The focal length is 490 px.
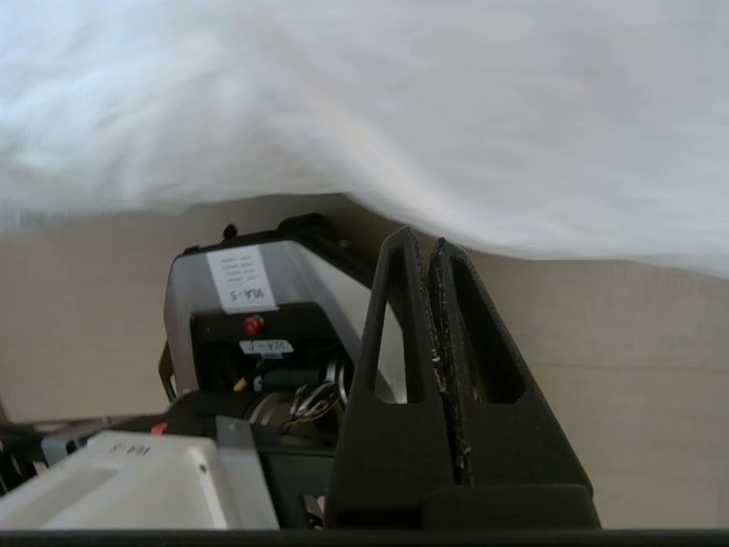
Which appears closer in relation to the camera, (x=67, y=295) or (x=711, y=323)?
(x=711, y=323)

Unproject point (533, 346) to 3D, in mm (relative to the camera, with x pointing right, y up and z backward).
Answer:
(299, -127, -850)

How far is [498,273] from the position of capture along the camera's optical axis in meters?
0.836

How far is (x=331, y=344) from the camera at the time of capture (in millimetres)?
726

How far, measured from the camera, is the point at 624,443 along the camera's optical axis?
2.745 feet

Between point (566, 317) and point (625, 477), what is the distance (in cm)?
33.3

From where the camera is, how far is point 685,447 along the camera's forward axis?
79.3 centimetres

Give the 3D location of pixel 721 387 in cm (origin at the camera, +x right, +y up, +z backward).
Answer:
(56.4, -18.1, -73.4)

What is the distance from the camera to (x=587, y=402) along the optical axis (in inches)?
33.13

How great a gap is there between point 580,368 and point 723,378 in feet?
0.695

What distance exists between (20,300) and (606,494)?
1.667m

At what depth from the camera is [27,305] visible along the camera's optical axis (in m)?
1.525

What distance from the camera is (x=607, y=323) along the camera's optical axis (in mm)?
780

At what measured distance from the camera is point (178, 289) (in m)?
0.821

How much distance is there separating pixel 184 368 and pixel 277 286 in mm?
286

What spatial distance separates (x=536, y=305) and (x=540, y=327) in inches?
1.65

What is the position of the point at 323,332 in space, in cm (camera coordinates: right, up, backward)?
(-6.0, -8.4, -71.5)

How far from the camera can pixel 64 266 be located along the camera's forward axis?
134.8 cm

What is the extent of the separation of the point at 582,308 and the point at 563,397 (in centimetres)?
18.1
